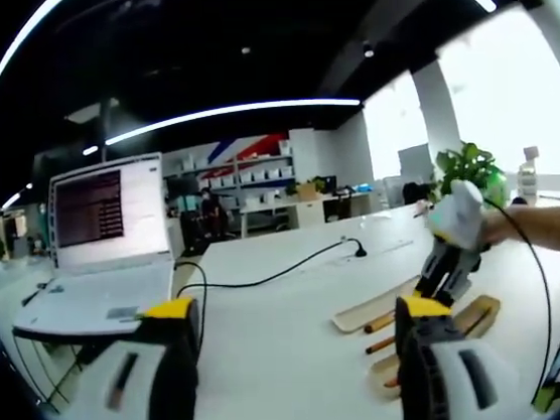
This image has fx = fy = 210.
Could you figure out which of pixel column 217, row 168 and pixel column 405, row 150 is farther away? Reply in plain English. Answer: Checking pixel column 217, row 168 against pixel column 405, row 150, the farther from the camera turns out to be pixel column 217, row 168.
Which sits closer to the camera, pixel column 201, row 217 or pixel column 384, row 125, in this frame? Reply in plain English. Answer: From the camera's viewpoint, the closer of pixel column 201, row 217 and pixel column 384, row 125 is pixel column 384, row 125.
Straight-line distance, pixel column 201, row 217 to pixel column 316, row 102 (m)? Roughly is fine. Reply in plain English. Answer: The real-world distance between pixel column 201, row 217 and pixel column 316, row 102 is approximately 3.3m.
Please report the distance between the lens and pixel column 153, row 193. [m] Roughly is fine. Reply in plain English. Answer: The distance between the lens and pixel column 153, row 193 is 0.4m.
